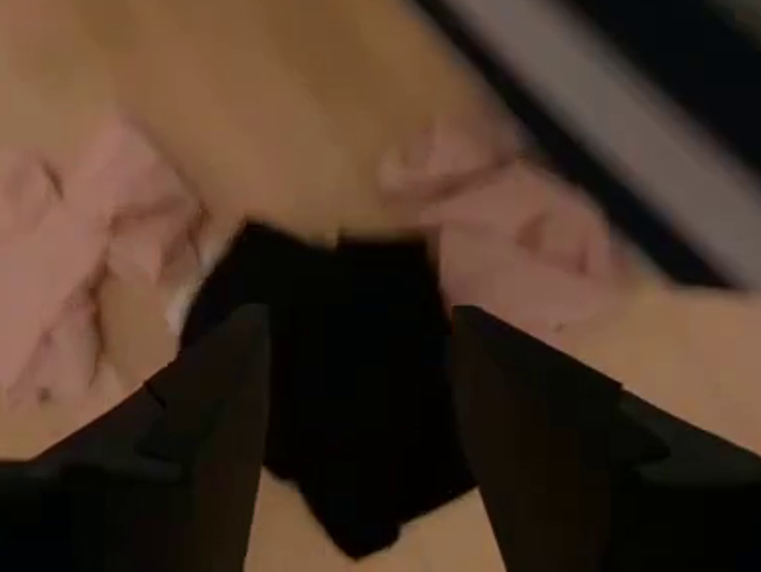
Moving forward 0.08 metres along where it's aimed, does the hand stay short of the black garment at (334, 354)? Return a boolean.
true
vertical distance from gripper axis to the black garment at (334, 354) (end-effector frame)?
down 0.131 metres
